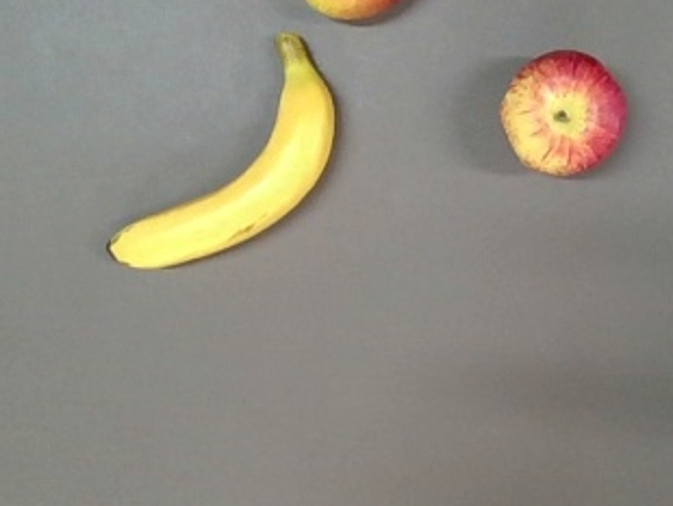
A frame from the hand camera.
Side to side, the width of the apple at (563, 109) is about 7.1 cm.
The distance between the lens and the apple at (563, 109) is 49.6 cm.
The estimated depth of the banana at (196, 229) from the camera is 55.3 cm.
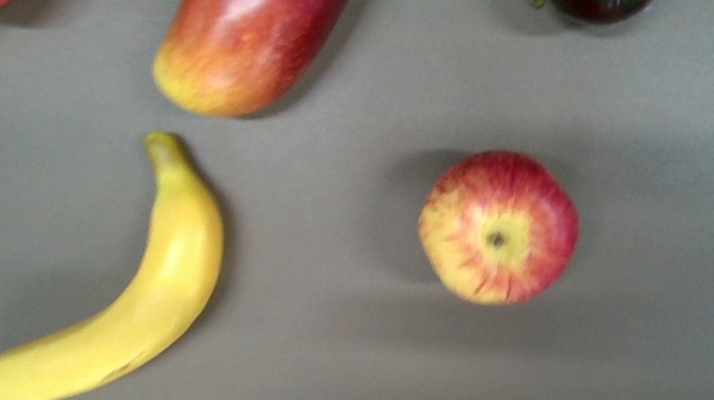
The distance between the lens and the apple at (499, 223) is 25.7 cm.
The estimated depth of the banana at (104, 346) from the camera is 30.3 cm.
